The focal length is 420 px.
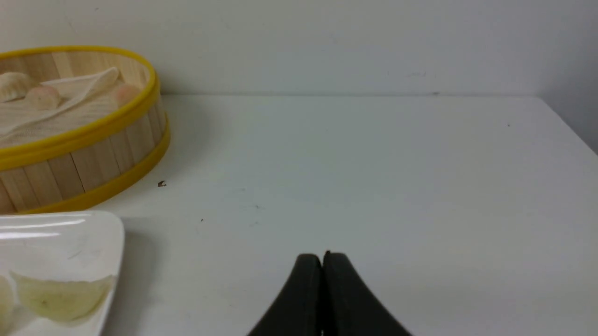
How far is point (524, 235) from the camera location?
1.100ft

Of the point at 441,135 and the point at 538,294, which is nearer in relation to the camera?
the point at 538,294

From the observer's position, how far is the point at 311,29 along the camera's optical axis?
0.507 meters

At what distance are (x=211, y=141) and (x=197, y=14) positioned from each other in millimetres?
158

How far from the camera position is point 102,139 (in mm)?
357

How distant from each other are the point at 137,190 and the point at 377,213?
0.722 ft

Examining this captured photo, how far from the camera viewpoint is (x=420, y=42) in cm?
51.3

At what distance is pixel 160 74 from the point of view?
0.552 metres

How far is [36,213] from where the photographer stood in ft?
1.147

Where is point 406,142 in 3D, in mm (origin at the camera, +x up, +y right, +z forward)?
(36, 106, 456)

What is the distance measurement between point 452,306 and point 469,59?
351 millimetres

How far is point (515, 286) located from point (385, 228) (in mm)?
100

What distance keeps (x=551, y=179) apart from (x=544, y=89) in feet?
0.662

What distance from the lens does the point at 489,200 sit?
37.2cm

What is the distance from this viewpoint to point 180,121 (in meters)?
0.505

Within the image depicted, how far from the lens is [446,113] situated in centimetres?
50.9

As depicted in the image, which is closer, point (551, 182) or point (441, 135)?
point (551, 182)

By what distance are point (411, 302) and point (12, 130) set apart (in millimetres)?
405

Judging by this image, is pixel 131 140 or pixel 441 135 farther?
pixel 441 135

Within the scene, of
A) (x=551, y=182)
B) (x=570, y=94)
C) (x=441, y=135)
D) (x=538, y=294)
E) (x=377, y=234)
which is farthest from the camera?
(x=570, y=94)

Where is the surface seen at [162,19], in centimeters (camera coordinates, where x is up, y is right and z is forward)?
(18.5, -17.2, 50.6)

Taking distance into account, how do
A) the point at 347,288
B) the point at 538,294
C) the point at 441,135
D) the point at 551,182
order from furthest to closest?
the point at 441,135 → the point at 551,182 → the point at 538,294 → the point at 347,288

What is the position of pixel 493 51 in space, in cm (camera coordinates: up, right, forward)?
(15.1, 22.5, 51.9)
